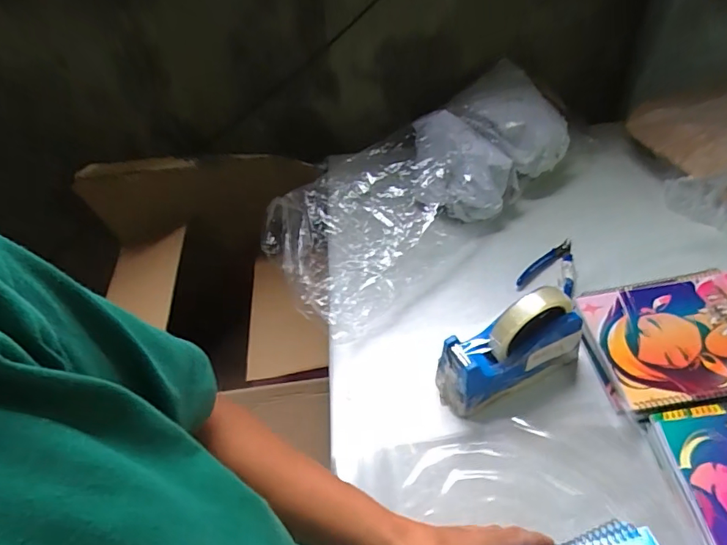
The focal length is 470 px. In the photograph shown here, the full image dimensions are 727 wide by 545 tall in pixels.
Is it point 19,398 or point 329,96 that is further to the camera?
point 329,96

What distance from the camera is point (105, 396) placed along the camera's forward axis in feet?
0.697

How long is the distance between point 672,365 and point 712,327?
7.7 cm

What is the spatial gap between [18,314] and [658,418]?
0.518 metres

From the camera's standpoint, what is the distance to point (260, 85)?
926 millimetres

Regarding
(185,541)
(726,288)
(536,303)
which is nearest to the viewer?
(185,541)

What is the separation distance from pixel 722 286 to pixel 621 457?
0.831 ft

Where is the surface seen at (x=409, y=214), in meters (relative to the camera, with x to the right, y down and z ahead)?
(0.062, -0.076, 0.618)

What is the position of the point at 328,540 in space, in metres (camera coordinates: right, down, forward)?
(-0.024, 0.196, 0.351)

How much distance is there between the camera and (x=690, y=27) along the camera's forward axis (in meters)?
0.732

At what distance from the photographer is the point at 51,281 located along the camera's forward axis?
9.56 inches

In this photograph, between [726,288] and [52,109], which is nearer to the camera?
[726,288]

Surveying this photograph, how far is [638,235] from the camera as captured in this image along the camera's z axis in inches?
25.90

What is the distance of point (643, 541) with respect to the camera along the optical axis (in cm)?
36.1

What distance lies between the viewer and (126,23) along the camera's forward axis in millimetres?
811

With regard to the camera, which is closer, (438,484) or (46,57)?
(438,484)

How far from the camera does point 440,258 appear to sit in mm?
655

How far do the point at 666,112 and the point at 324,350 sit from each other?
660 millimetres

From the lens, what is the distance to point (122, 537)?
0.189m

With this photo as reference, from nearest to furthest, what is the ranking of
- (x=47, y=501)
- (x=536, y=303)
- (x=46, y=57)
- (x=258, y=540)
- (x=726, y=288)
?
(x=47, y=501), (x=258, y=540), (x=536, y=303), (x=726, y=288), (x=46, y=57)

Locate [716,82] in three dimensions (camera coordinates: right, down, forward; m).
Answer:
(0.545, -0.294, 0.689)

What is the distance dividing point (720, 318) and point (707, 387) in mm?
99

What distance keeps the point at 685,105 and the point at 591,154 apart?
152 mm
